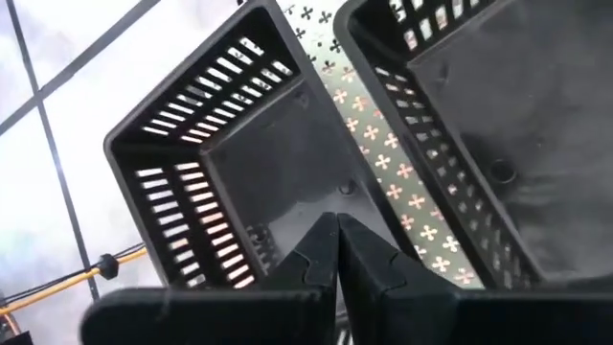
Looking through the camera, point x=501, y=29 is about 10.0 inches away.
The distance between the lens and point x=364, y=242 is 3.2 inches.
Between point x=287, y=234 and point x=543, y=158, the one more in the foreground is point x=543, y=158.
